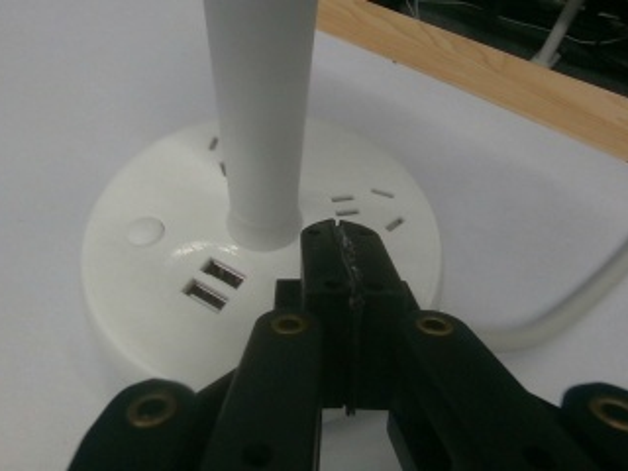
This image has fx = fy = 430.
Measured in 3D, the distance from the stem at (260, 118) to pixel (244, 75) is 11 millimetres.
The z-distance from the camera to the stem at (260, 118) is 96 millimetres.
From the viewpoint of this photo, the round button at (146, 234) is 132 millimetres away.
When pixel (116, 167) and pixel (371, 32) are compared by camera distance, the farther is pixel (371, 32).
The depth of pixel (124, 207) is 138 millimetres.
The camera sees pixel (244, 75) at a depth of 87 millimetres.
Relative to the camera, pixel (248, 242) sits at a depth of 130 millimetres.
